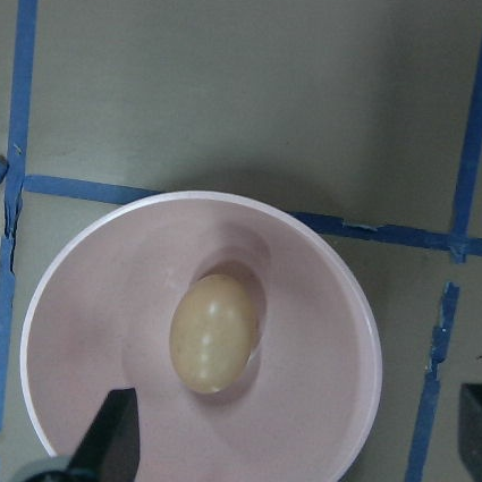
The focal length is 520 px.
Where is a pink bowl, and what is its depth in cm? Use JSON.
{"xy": [294, 420], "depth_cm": 25.6}
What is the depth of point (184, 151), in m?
0.274
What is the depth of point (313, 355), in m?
0.264
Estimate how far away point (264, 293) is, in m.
0.278
